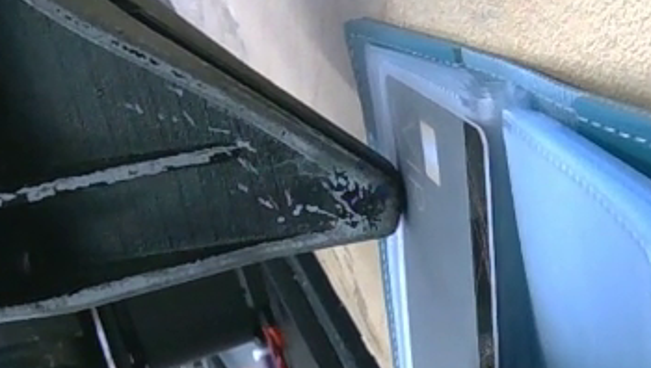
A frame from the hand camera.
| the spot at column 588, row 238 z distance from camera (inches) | 4.0 |
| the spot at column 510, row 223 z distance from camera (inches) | 5.1 |
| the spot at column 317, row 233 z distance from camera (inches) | 6.8 |
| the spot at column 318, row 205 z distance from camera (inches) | 6.7 |
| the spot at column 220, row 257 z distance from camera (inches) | 6.7 |
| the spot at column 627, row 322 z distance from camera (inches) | 3.7 |
